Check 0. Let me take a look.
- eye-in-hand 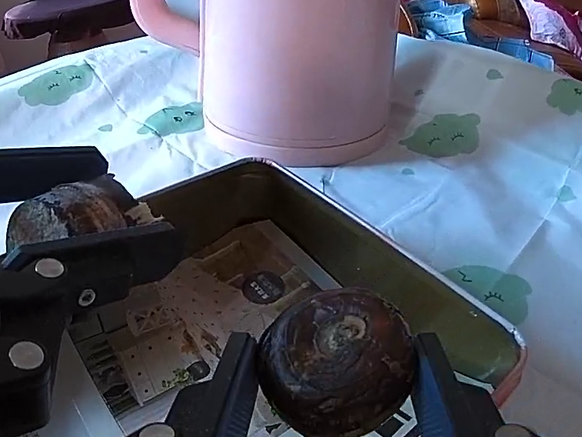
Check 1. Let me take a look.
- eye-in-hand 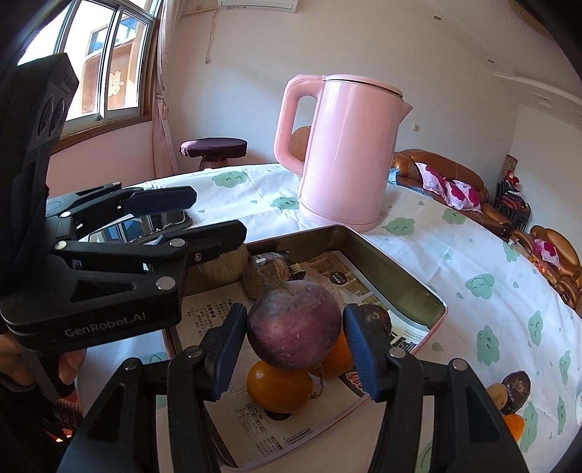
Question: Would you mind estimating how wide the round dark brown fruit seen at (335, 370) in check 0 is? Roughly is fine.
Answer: ~0.04 metres

